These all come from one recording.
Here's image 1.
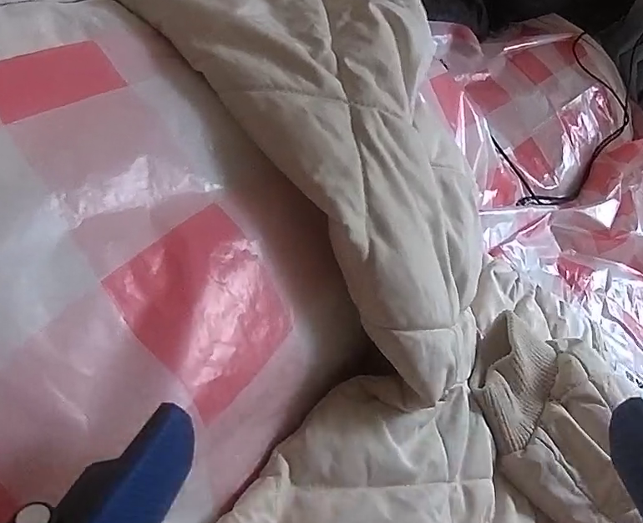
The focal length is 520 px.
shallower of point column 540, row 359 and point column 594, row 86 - Point column 540, row 359
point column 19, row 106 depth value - 5.0 inches
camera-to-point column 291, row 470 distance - 7.7 inches
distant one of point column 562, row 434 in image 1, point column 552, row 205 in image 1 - Point column 552, row 205 in image 1
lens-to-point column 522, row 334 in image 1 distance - 13.7 inches
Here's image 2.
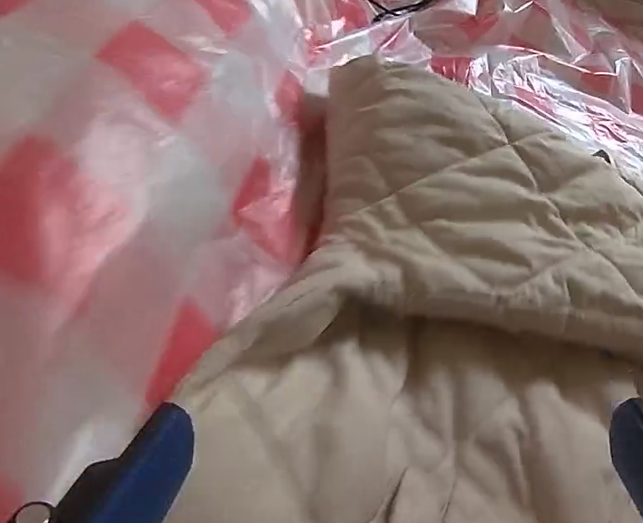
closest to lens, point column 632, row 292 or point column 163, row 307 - Point column 163, row 307
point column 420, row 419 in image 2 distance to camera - 9.0 inches
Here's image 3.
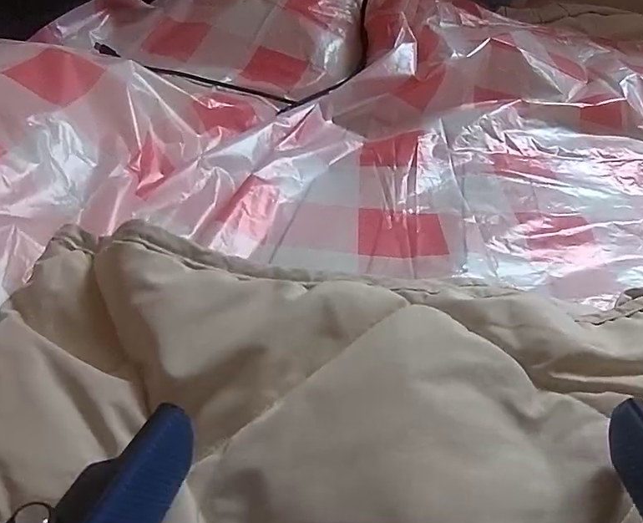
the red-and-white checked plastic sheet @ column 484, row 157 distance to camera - 16.1 inches
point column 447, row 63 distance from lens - 19.6 inches
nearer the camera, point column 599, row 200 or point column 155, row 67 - Point column 599, row 200
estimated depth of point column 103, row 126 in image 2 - 7.6 inches
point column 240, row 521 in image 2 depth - 7.1 inches
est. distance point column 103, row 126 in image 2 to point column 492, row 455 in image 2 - 8.9 inches
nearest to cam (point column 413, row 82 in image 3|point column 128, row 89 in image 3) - Point column 128, row 89 in image 3
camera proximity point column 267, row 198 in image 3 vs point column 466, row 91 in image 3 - Point column 267, row 198 in image 3
